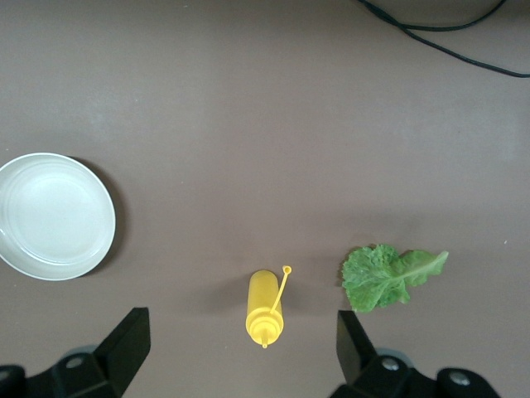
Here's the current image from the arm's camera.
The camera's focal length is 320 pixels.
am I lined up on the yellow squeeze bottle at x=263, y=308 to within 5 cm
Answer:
No
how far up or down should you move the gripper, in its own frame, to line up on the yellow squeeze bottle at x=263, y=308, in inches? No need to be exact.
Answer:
Down 4 in
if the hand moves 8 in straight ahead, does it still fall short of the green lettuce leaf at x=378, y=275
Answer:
Yes
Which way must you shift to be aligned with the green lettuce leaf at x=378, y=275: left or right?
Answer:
Right
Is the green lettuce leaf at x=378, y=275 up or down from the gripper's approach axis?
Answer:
Down
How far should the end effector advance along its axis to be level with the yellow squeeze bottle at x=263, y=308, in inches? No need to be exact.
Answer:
Around 9 in
